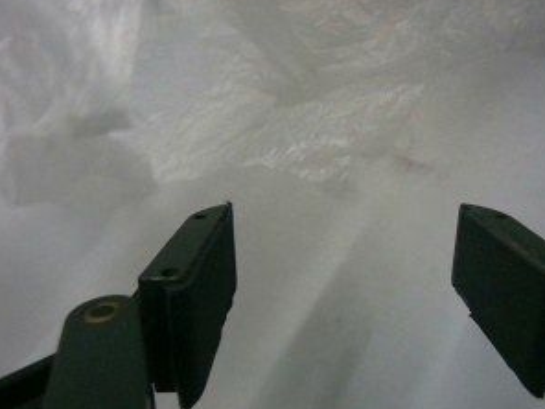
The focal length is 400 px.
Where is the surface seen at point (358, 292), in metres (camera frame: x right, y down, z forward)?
(0.033, 0.033, 0.149)

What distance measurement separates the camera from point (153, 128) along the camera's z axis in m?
0.207

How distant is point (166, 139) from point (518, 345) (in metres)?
0.174

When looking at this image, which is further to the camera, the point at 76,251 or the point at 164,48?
the point at 164,48

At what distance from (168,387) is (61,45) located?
0.242 meters

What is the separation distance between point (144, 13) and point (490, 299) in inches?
10.07

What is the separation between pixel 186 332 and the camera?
0.234ft

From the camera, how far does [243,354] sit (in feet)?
0.472

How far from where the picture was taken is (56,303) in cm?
16.6

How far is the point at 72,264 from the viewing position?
0.571 feet

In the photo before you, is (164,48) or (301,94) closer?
(301,94)

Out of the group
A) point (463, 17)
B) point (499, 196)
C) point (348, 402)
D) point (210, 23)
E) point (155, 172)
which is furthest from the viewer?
point (210, 23)

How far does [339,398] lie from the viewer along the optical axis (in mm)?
131

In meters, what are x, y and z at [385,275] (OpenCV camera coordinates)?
(0.044, 0.027, 0.150)

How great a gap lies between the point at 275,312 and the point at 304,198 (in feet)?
0.167

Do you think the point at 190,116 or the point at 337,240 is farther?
the point at 190,116

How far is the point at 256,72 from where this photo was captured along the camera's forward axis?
0.218 meters

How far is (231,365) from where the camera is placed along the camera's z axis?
143mm

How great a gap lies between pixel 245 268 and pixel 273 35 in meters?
0.142

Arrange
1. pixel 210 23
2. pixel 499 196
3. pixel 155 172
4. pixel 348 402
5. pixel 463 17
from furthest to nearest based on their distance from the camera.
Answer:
1. pixel 210 23
2. pixel 463 17
3. pixel 155 172
4. pixel 499 196
5. pixel 348 402

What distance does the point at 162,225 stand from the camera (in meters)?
0.178

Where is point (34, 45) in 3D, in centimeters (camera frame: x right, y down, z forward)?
(-14.1, -9.5, 25.2)

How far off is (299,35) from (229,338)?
17.0 centimetres
